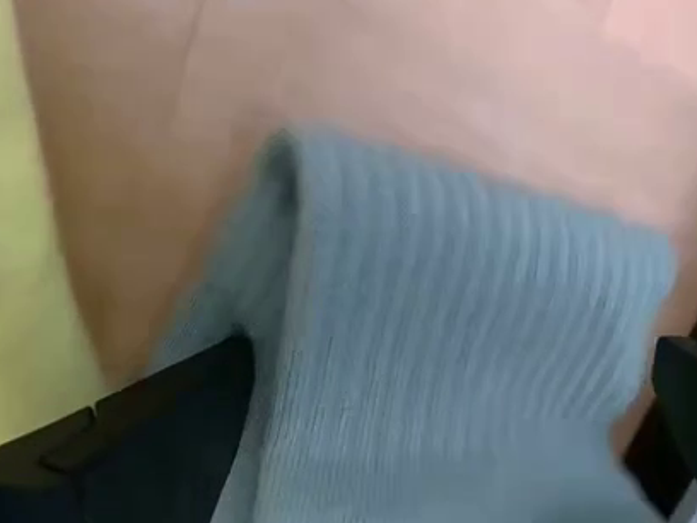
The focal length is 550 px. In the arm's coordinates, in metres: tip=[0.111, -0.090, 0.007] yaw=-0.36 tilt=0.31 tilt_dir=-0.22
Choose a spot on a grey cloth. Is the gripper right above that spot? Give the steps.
Grey cloth: at (445, 296)
Where the gripper would land: (431, 337)
Error right in the picture ≈ 0.002 m
Error up in the picture ≈ 0.009 m
Picture right, in the arm's axes = (cos(yaw), sin(yaw)) = (cos(-0.36), sin(-0.36)) = (0.936, -0.352)
Picture up, in the arm's axes = (-sin(yaw), cos(yaw)) = (0.352, 0.936)
Move = error right · picture right + error up · picture up = 0.002 · (0.936, -0.352) + 0.009 · (0.352, 0.936) = (0.005, 0.008) m
Goal = tip + move = (0.111, -0.090) + (0.005, 0.008) = (0.116, -0.082) m
Distance to move = √(0.005² + 0.008²) = 0.009 m
Lined up (within 0.02 m)? 0.009 < 0.02, so yes
